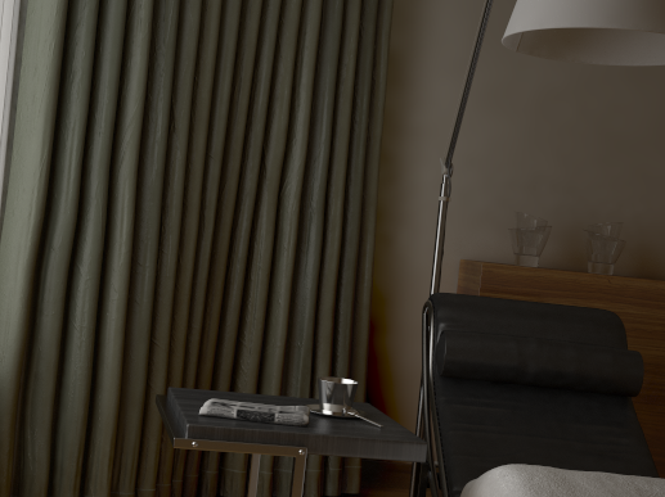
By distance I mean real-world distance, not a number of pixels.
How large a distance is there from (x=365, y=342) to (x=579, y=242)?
95 centimetres

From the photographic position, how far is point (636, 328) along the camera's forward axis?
4.00 metres

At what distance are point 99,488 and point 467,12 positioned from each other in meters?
2.29

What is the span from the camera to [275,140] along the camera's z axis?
380cm

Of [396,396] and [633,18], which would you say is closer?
[633,18]

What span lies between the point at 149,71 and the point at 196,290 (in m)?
0.71

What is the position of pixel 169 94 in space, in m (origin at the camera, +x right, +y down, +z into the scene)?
(-0.48, -0.46, 3.34)

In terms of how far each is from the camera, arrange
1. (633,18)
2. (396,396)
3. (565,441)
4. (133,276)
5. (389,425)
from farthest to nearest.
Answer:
(396,396), (133,276), (565,441), (389,425), (633,18)

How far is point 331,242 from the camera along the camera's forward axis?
398cm

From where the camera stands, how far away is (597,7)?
7.70 feet

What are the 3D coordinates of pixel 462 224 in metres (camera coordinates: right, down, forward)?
(0.49, -0.09, 4.39)

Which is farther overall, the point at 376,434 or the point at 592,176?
the point at 592,176

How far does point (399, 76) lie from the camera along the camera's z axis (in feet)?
14.3

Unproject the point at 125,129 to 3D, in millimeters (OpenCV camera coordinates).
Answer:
(-599, -346, 3247)

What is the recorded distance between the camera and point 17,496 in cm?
315

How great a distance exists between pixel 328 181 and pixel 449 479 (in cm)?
138

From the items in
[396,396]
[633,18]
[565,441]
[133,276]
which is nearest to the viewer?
[633,18]

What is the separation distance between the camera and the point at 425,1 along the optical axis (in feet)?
14.3

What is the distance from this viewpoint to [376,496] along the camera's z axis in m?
4.21

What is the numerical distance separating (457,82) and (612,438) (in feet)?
5.63

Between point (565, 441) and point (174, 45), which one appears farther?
point (174, 45)

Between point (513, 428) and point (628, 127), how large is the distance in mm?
1743

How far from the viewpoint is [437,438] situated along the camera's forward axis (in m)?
3.10
